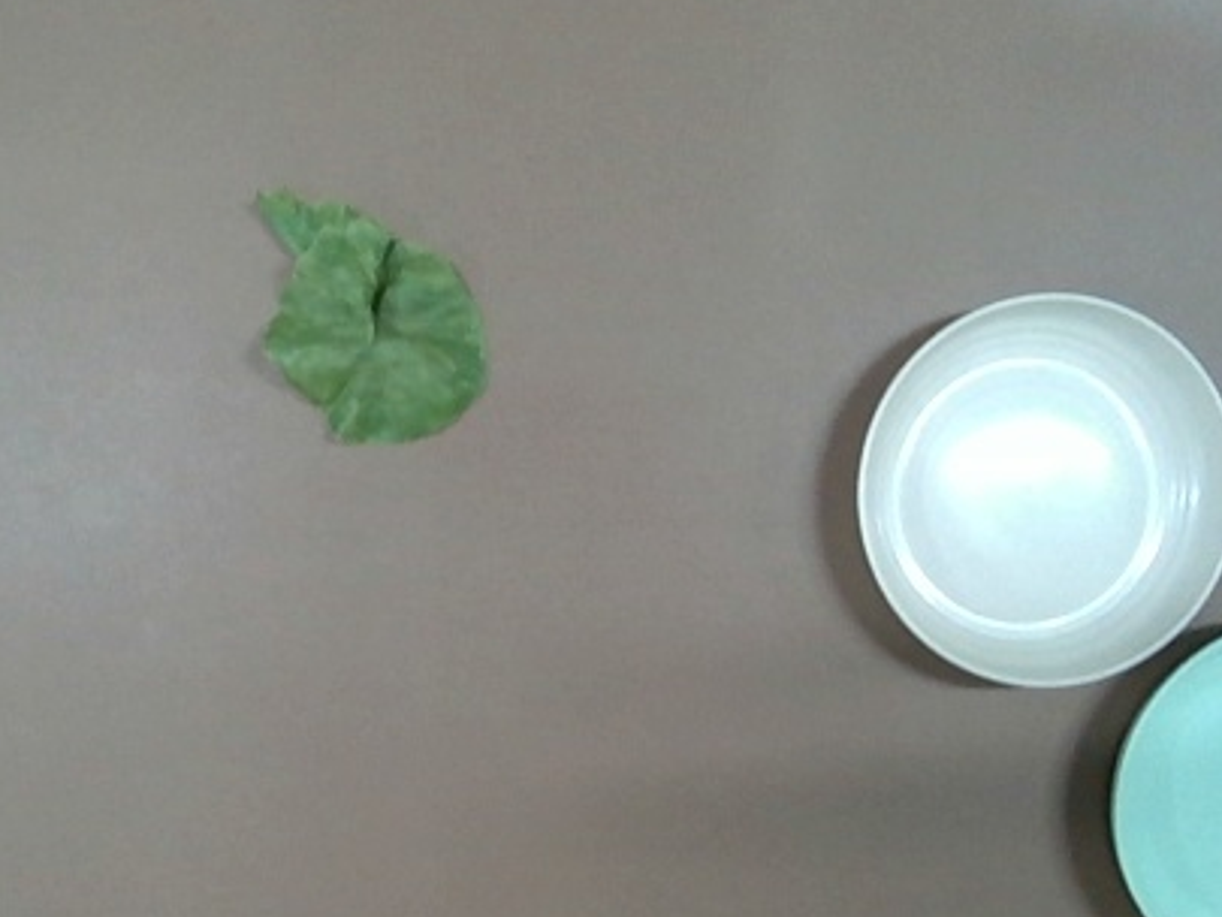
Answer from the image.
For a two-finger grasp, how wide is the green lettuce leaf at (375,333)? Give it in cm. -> ~10.3 cm
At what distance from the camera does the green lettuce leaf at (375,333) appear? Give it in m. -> ~0.587 m
